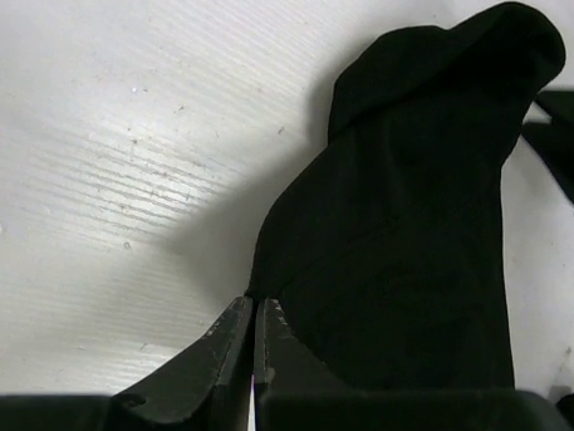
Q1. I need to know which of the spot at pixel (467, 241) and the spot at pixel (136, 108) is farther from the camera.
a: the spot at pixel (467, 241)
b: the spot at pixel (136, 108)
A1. a: the spot at pixel (467, 241)

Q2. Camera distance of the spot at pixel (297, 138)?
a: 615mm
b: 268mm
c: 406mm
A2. b: 268mm

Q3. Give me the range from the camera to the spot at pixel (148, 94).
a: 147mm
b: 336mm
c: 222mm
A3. c: 222mm

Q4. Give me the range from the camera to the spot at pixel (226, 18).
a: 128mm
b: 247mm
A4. b: 247mm

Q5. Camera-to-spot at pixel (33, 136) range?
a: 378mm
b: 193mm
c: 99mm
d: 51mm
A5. b: 193mm

